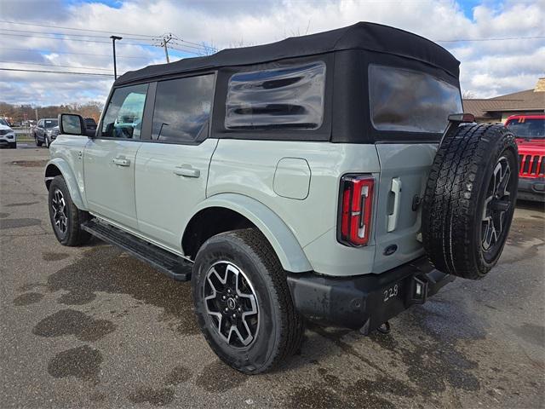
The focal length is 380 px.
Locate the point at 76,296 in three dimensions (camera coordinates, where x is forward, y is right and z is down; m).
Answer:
(3.47, -1.79, 0.84)

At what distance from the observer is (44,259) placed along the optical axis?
14.5 ft

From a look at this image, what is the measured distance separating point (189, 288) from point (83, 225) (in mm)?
1578

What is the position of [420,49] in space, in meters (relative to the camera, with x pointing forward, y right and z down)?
(2.48, 0.96, -1.01)

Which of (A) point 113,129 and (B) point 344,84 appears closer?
(B) point 344,84

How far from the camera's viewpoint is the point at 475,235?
211cm

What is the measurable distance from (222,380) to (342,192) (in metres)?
1.43

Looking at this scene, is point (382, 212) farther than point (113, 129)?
No

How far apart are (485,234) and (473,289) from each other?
182 cm

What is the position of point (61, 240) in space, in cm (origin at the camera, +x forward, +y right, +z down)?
(484, -268, 46)

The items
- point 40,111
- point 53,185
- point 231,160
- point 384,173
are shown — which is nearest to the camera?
point 384,173

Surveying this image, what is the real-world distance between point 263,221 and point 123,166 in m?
1.86

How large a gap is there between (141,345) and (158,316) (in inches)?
17.2

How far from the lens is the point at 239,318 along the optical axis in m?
2.44

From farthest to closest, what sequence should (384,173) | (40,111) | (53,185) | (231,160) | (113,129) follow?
1. (40,111)
2. (53,185)
3. (113,129)
4. (231,160)
5. (384,173)

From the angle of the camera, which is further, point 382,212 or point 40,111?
point 40,111

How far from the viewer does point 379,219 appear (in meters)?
2.04

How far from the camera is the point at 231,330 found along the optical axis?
249 centimetres

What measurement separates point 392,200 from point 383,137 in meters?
0.35

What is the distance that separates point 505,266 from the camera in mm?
4605

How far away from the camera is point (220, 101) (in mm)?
2674

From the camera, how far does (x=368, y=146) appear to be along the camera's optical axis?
1971 millimetres

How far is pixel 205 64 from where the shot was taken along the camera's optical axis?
279 centimetres
